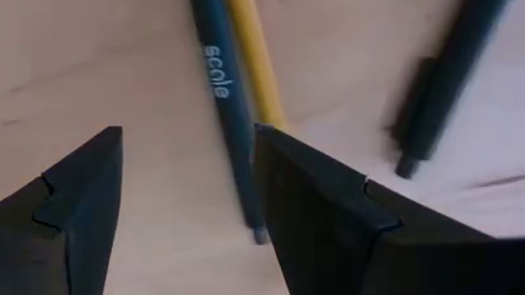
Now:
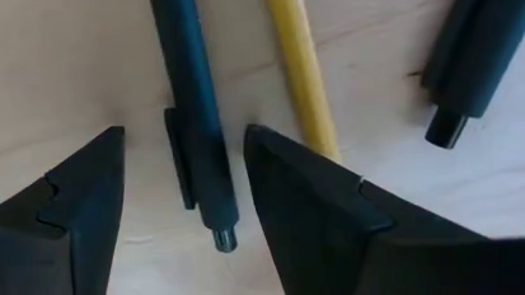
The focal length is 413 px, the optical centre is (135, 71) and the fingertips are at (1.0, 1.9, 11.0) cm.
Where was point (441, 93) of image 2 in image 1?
[407, 139]
